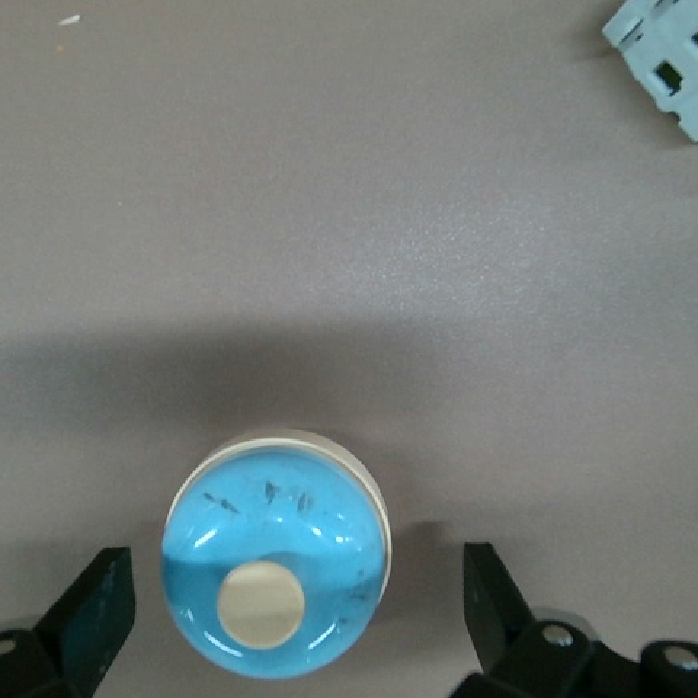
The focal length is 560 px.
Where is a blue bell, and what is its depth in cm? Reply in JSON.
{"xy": [277, 572], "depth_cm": 12.2}
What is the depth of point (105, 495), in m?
0.163
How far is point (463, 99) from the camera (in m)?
0.156
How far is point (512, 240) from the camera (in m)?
0.158
